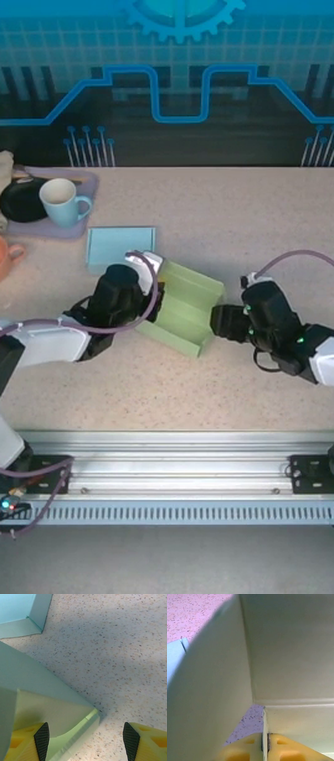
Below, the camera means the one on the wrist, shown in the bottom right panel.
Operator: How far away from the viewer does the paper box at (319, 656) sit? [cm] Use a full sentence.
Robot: The depth of the paper box at (319, 656) is 5.9 centimeters.
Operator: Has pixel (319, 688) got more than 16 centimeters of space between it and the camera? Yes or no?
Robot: No.
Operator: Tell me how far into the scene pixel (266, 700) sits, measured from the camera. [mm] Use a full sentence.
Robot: The distance between the lens and pixel (266, 700) is 76 millimeters.
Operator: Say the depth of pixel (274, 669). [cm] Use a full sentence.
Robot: The range from the camera to pixel (274, 669) is 6.4 centimeters.
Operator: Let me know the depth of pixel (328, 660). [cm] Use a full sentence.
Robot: Pixel (328, 660) has a depth from the camera of 6.0 centimeters.
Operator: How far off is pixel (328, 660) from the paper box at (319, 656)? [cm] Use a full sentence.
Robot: The 3D distance between the paper box at (319, 656) and pixel (328, 660) comes to 0.4 centimeters.
